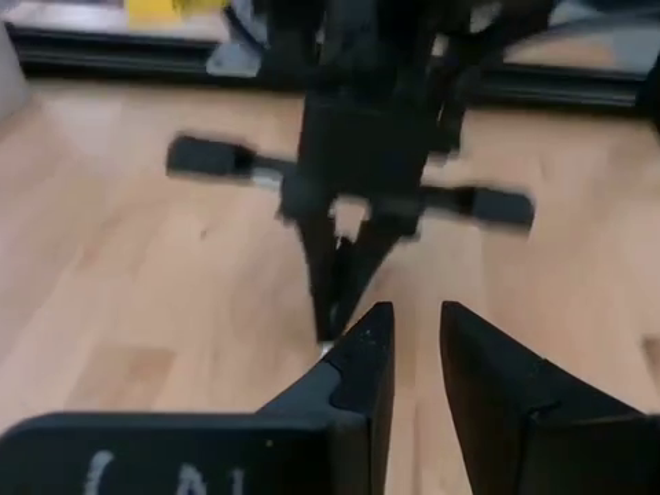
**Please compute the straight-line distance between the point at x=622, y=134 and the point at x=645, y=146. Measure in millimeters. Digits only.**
24

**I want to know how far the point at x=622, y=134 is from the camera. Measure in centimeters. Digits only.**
38.6

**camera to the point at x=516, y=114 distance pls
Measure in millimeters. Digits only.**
411

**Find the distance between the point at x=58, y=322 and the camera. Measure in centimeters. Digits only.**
28.7

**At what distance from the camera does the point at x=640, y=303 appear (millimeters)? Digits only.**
269

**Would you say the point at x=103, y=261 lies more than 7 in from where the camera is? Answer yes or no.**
Yes.

